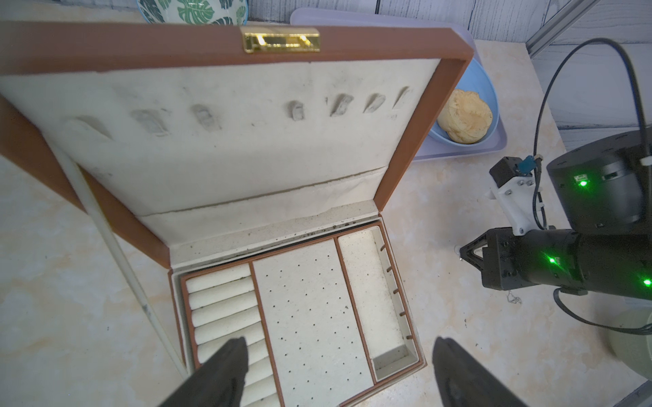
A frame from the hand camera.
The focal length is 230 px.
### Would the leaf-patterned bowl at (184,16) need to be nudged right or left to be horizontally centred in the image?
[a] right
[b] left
a

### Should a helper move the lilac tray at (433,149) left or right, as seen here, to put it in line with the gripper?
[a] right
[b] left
b

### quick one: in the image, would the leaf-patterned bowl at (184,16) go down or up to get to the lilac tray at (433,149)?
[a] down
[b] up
a

